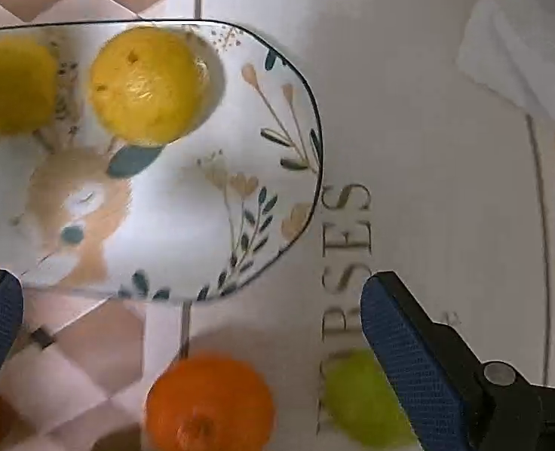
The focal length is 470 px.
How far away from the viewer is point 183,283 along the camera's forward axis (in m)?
0.230

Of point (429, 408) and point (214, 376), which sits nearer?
point (429, 408)

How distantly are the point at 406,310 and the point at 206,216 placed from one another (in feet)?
0.541

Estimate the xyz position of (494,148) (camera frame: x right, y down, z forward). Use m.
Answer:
(0.142, -0.044, 0.276)

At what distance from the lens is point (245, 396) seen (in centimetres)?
20.7

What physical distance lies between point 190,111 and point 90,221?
0.281 feet

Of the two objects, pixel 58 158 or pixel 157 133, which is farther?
pixel 58 158

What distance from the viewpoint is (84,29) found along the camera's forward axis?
0.796 ft

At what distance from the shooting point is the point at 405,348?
0.097 meters

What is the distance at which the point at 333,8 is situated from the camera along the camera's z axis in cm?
28.4

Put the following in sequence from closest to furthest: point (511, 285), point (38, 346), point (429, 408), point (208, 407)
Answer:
point (429, 408)
point (208, 407)
point (38, 346)
point (511, 285)

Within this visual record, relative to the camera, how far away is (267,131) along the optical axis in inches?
10.05

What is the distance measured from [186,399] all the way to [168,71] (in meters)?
0.154

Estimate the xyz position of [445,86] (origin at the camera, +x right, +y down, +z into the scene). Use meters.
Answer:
(0.112, -0.085, 0.280)

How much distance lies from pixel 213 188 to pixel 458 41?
19.5cm

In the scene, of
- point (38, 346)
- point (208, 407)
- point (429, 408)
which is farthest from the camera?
point (38, 346)

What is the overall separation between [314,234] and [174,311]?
87 millimetres

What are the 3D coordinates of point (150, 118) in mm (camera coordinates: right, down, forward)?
(-60, -50, 210)

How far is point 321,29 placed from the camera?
0.921ft

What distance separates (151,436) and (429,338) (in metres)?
0.167

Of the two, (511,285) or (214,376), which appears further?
(511,285)

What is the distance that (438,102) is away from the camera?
278 millimetres

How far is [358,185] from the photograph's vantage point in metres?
0.267
